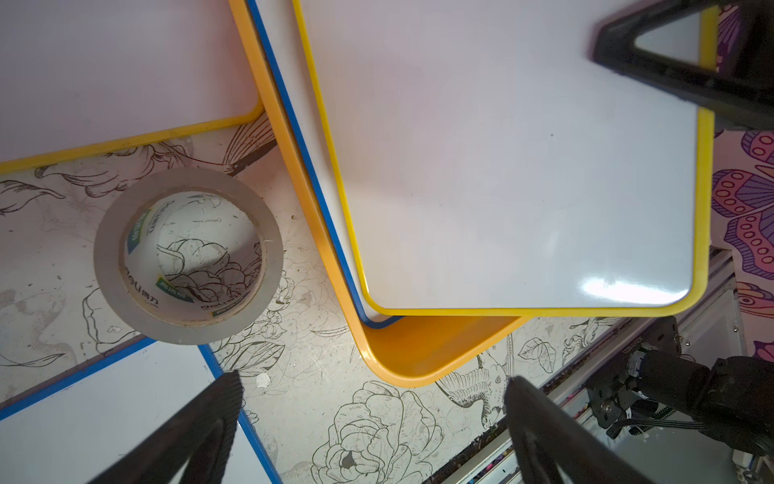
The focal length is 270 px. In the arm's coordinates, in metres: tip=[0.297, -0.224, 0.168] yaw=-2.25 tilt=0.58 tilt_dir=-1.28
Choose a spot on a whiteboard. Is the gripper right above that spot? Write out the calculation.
Whiteboard: at (520, 197)
Going straight down, the gripper lands at: (313, 298)
Error right in the picture ~ 0.092 m
Error up in the picture ~ 0.071 m
Picture right, in the arm's axes = (cos(yaw), sin(yaw)) = (cos(-2.25), sin(-2.25)) = (-0.628, -0.778)
Picture up, in the arm's axes = (-sin(yaw), cos(yaw)) = (0.778, -0.628)
Move = error right * picture right + error up * picture up = 0.092 * (-0.628, -0.778) + 0.071 * (0.778, -0.628) = (-0.003, -0.116) m
Goal = tip + move = (0.297, -0.224) + (-0.003, -0.116) = (0.294, -0.340) m
Distance to move = sqrt((-0.003)**2 + (-0.116)**2) = 0.116 m
Lined up (within 0.02 m)? 0.116 >= 0.02, so no
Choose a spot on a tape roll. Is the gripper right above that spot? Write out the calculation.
Tape roll: at (189, 240)
Going straight down, the gripper lands at: (313, 298)
Error right in the picture ~ -0.092 m
Error up in the picture ~ 0.048 m
Picture right, in the arm's axes = (cos(yaw), sin(yaw)) = (cos(-2.25), sin(-2.25)) = (-0.628, -0.778)
Picture up, in the arm's axes = (-sin(yaw), cos(yaw)) = (0.778, -0.628)
Move = error right * picture right + error up * picture up = -0.092 * (-0.628, -0.778) + 0.048 * (0.778, -0.628) = (0.095, 0.041) m
Goal = tip + move = (0.297, -0.224) + (0.095, 0.041) = (0.392, -0.183) m
Distance to move = sqrt(0.095**2 + 0.041**2) = 0.103 m
Lined up (within 0.02 m)? 0.103 >= 0.02, so no
